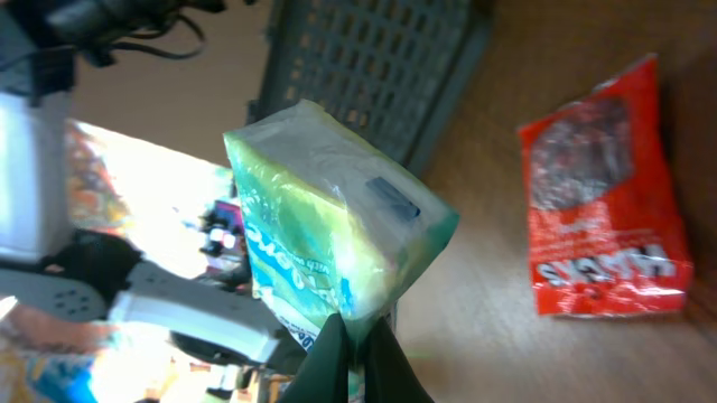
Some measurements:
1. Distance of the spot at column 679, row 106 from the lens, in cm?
23.1 cm
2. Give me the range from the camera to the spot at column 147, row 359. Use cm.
336.2 cm
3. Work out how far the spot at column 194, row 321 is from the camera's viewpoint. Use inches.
17.5 in
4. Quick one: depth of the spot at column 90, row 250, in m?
0.416 m
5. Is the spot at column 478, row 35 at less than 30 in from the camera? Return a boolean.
true
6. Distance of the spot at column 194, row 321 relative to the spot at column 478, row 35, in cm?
53.6 cm
